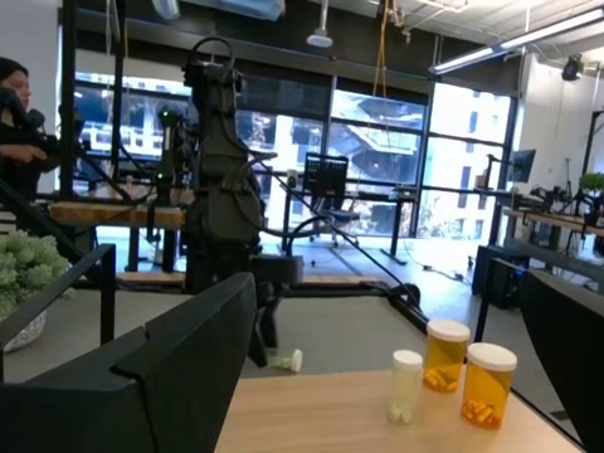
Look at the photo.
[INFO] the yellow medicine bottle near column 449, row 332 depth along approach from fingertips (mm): 267
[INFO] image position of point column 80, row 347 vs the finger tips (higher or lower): lower
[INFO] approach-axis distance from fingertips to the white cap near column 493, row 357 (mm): 223
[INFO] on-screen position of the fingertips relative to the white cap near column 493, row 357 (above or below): above
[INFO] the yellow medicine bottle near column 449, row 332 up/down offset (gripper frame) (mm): down 200
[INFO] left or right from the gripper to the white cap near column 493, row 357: right
